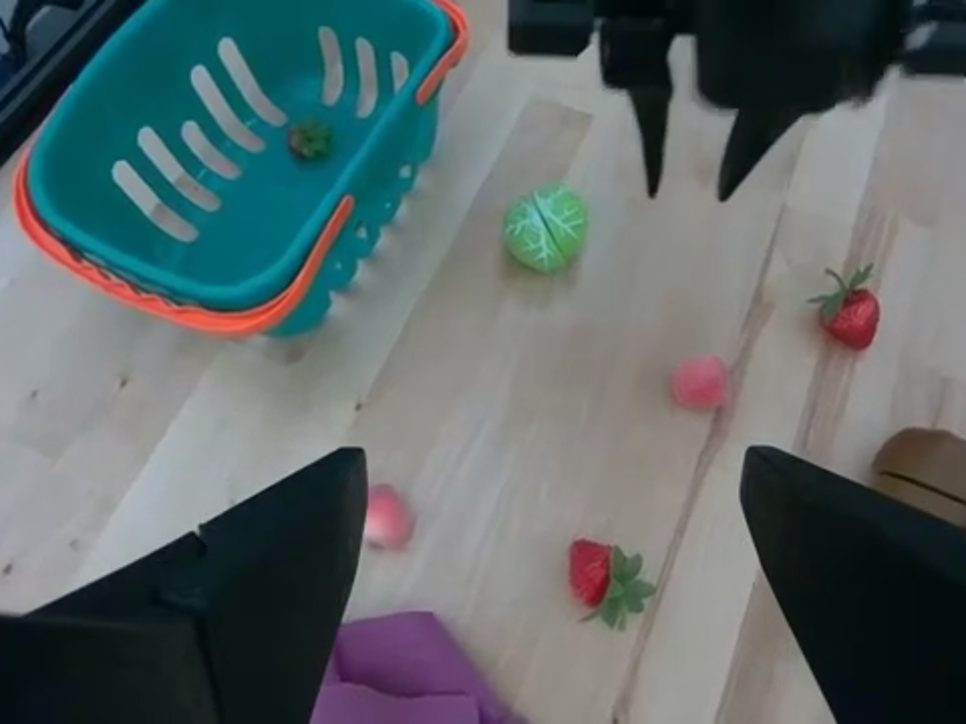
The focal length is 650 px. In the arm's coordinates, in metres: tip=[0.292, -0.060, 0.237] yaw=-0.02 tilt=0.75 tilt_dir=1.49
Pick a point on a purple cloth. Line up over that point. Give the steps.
Purple cloth: pixel (419, 674)
Going straight down, the gripper lands at: (498, 588)
Gap right in the picture ≈ -0.037 m
Gap up in the picture ≈ -0.041 m
Picture right, in the arm's axes = (cos(yaw), sin(yaw)) = (cos(-0.02), sin(-0.02)) = (1.000, -0.020)
Picture up, in the arm's axes = (-sin(yaw), cos(yaw)) = (0.020, 1.000)
Move = gap right × picture right + gap up × picture up = -0.037 × (1.000, -0.020) + (-0.041) × (0.020, 1.000) = (-0.038, -0.040) m
Target = tip + move = (0.292, -0.060) + (-0.038, -0.040) = (0.254, -0.100) m
Distance to move = √((-0.038)² + (-0.040)²) = 0.055 m
Lined up before the move (within 0.02 m)? 0.055 ≥ 0.02, so no
